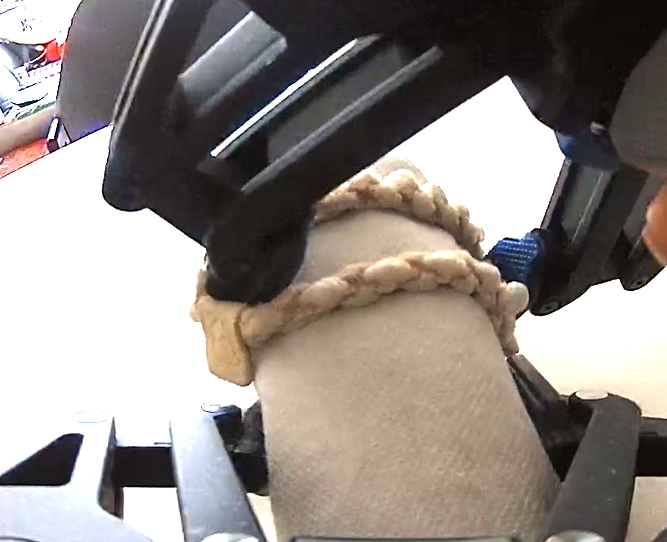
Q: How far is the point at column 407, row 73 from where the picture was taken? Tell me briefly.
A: Looks like 3.3 inches.
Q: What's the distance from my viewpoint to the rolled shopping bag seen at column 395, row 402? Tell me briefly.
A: Looks like 4.2 inches.
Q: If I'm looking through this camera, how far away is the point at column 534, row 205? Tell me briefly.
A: About 9.6 inches from the camera.
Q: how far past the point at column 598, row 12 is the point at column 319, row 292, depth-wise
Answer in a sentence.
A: The point at column 319, row 292 is 2.4 inches farther back.
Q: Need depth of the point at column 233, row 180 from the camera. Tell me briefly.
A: Approximately 4.2 inches.
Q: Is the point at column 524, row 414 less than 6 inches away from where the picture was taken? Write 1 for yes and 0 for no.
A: 1
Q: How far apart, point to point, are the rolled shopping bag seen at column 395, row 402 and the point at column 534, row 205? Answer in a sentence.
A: I get 6.6 inches.
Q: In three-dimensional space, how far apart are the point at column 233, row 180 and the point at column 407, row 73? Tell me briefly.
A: Best guess: 1.5 inches.
